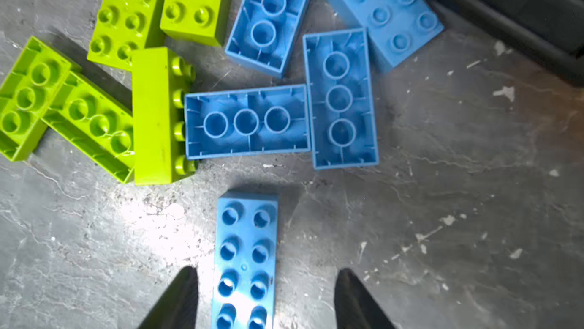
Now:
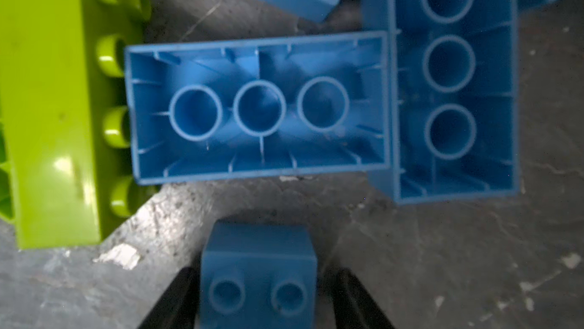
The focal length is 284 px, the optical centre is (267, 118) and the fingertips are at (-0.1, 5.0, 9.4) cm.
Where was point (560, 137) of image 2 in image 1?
[431, 140]
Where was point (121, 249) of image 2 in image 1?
[174, 206]
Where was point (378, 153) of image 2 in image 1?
[307, 144]
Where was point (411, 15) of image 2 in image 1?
[322, 75]
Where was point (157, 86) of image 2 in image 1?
[198, 113]
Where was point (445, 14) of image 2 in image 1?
[335, 74]
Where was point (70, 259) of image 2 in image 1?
[146, 212]
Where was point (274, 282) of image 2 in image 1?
[253, 212]
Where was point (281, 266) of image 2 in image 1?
[258, 205]
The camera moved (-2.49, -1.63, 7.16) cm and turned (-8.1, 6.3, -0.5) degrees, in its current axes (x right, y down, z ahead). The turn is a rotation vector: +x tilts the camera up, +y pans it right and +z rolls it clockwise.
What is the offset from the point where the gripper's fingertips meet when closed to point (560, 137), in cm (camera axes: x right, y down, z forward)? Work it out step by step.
Same point in image 1: (431, 140)
Lens distortion: small
Without the rotation = (431, 140) rotated by (8.1, -6.3, 0.5) degrees = (391, 101)
Shift in x = 391 - 560 = -169 px
Pixels from centre = 391 - 267 = 124 px
Depth = (focal length * move right - pixels from centre * move ahead) / shift = (284 * (-2.49) - 124 * 7.16) / (-169) = (-707.16 - 887.84) / (-169) = -1595 / (-169) = 9.4 cm
Right of the camera = (x - centre x) * depth / focal length = (560 - 267) * 9.4 / 284 = 9.7 cm
Down from the camera = (y - centre y) * depth / focal length = (137 - 118) * 9.4 / 284 = 0.6 cm
Offset = (right, down, depth) - fingertips = (9.7, 0.6, 9.4) - (-0.1, 5.0, 9.4) = (9.8, -4.4, 0.0) cm
Would closing now pinch that exact spot? no
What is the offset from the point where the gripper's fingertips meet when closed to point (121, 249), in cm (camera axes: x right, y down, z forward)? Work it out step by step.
Same point in image 1: (174, 206)
Lens distortion: small
Without the rotation = (174, 206) rotated by (8.1, -6.3, 0.5) degrees = (141, 165)
Shift in y = 165 - 249 = -84 px
Pixels from centre = 165 - 118 = 47 px
Depth = (focal length * move down - pixels from centre * move ahead) / shift = (284 * (-1.63) - 47 * 7.16) / (-84) = (-462.92 - 336.52) / (-84) = -799.44 / (-84) = 9.5 cm
Right of the camera: about -4.9 cm
Down from the camera: about 4.1 cm
Offset = (right, down, depth) - fingertips = (-4.9, 4.1, 9.5) - (-0.1, 5.0, 9.4) = (-4.8, -0.9, 0.1) cm
Would closing now pinch that exact spot? maybe
